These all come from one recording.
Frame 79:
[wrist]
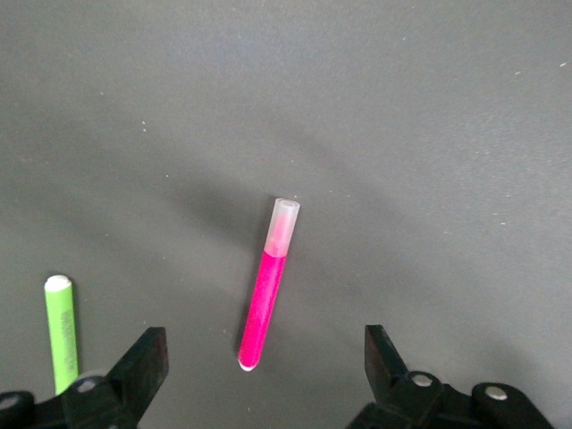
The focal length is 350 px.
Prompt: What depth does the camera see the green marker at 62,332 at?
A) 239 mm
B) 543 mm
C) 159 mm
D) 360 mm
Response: A)

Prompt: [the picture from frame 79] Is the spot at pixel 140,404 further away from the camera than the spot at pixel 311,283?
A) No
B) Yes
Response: A)

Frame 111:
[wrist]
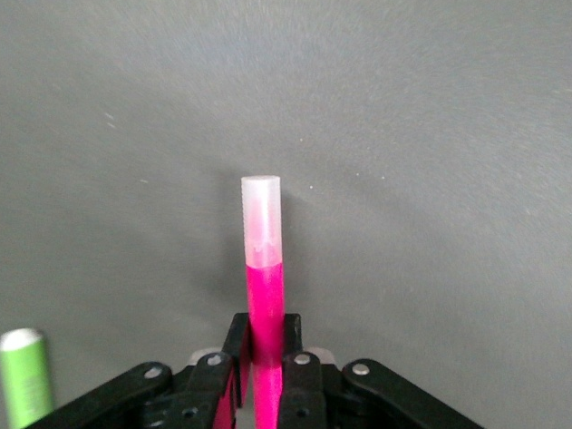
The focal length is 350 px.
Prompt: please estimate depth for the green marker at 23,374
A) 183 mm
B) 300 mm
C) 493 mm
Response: A)

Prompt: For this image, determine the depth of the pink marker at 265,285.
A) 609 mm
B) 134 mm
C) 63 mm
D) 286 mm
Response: B)

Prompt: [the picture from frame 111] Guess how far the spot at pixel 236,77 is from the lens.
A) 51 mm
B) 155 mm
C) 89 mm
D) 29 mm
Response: B)

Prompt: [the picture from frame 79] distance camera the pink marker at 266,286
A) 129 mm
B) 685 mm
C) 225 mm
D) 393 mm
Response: C)

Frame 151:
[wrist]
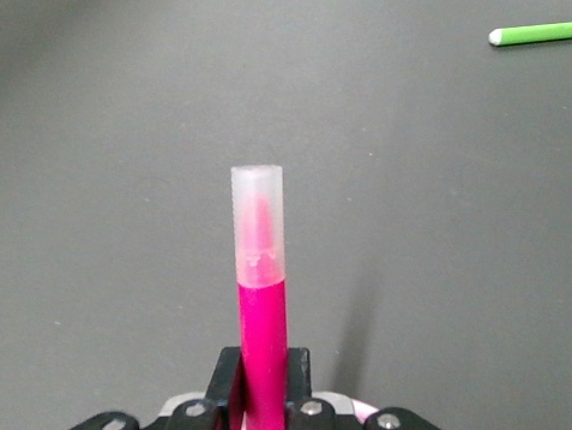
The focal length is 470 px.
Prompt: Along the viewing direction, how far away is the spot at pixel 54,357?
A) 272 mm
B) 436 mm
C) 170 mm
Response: A)

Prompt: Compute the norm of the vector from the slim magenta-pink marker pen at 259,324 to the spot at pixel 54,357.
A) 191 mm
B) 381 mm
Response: A)

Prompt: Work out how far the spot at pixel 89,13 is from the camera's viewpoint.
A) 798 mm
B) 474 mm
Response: B)

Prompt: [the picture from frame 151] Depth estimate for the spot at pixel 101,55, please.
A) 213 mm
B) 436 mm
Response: B)

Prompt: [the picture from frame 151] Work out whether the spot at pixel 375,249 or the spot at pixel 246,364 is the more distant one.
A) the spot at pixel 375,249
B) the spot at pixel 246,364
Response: A)

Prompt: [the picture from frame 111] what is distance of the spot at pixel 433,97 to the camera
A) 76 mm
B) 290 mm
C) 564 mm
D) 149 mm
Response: D)

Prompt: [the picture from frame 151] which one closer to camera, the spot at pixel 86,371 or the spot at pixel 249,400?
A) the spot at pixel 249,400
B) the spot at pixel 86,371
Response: A)

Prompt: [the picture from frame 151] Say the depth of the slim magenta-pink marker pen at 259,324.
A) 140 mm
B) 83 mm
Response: A)

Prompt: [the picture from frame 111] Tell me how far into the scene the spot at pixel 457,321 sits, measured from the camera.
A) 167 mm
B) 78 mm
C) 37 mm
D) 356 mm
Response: A)

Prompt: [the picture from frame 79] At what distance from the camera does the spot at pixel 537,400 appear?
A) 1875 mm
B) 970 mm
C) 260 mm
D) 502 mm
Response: C)

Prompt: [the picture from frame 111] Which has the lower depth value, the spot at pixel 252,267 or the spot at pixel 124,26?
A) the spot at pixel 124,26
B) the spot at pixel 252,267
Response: B)

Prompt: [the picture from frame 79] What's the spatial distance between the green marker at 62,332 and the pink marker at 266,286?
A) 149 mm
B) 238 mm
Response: A)

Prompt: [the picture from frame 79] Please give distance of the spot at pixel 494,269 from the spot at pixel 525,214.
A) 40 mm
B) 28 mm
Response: A)

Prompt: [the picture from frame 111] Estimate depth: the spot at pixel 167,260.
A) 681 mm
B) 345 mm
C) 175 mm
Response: C)

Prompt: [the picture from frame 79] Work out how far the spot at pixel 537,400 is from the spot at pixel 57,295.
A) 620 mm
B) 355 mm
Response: B)

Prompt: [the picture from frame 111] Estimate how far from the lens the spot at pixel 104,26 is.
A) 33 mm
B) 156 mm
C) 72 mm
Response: B)

